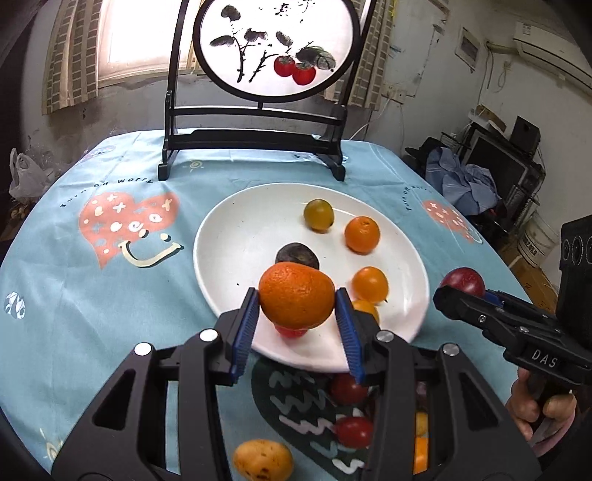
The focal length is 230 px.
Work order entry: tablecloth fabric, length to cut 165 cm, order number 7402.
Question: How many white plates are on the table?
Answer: One

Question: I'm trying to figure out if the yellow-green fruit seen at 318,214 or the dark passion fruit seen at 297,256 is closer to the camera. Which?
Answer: The dark passion fruit.

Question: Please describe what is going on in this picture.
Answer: A black gripper holds an orange fruit above a white plate of assorted fruit on a blue patterned tablecloth, while another gripper at the right holds a dark red fruit.

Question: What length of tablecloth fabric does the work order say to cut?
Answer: The work order says to cut 165 cm of tablecloth fabric.

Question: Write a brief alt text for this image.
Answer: Gripper holding orange fruit over plate

